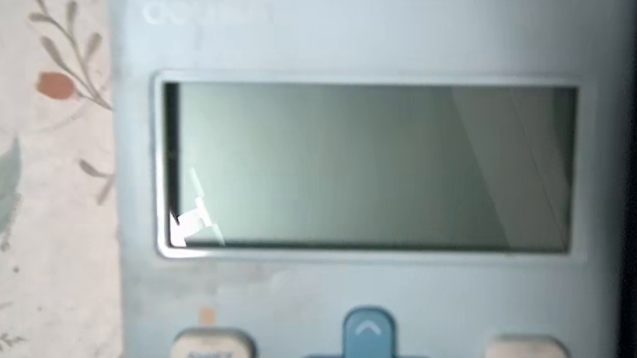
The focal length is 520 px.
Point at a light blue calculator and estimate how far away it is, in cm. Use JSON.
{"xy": [371, 40], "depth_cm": 7.7}
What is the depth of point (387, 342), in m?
0.076
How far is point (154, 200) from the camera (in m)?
0.077
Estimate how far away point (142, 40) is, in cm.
7.7
